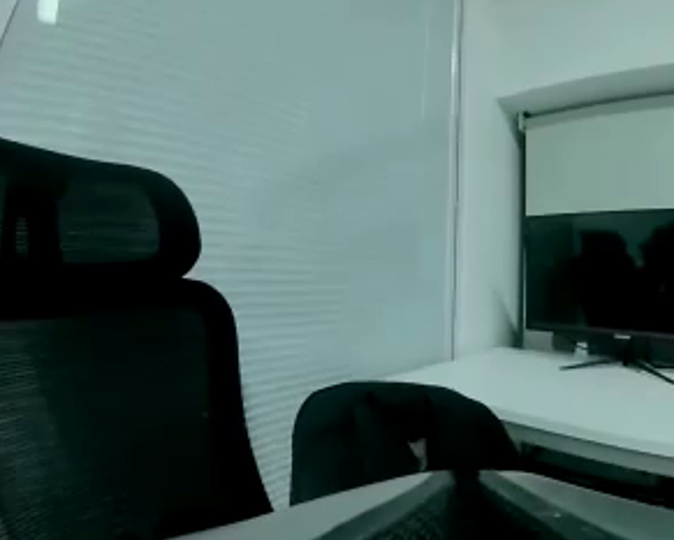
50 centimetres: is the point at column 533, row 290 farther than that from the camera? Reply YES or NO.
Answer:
YES.
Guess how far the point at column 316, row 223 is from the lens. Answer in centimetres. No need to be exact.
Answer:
84 centimetres.
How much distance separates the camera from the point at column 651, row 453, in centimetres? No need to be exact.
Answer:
37 centimetres.
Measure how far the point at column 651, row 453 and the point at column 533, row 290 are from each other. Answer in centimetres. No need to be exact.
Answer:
68 centimetres.
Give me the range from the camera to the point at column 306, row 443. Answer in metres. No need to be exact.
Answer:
0.37 metres.
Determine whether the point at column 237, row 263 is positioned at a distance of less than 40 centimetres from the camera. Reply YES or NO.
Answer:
NO.
